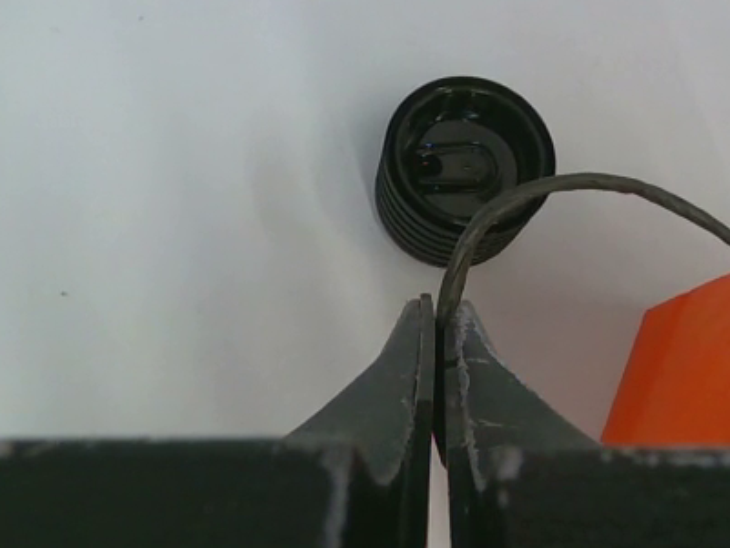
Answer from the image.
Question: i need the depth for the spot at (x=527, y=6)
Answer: 462 mm

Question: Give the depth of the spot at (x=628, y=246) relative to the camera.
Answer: 431 mm

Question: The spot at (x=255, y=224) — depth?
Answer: 424 mm

